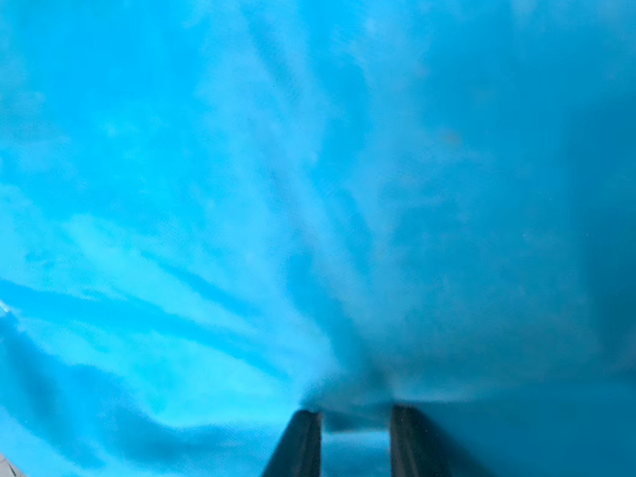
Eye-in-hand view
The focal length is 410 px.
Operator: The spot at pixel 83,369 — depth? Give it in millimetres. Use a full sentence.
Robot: The camera is separated from the spot at pixel 83,369 by 142 millimetres.
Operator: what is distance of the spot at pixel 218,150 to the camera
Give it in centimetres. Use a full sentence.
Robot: The distance from the camera to the spot at pixel 218,150 is 7.8 centimetres.
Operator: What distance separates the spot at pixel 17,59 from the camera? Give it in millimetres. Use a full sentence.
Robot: The spot at pixel 17,59 appears at a camera distance of 87 millimetres.
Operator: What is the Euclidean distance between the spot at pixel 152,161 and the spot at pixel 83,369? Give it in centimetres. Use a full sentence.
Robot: The estimated distance from the spot at pixel 83,369 to the spot at pixel 152,161 is 8.7 centimetres.
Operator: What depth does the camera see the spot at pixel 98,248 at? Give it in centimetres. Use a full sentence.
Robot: Looking through the camera, the spot at pixel 98,248 is about 10.6 centimetres away.
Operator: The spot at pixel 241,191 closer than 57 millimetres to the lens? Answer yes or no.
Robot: No.
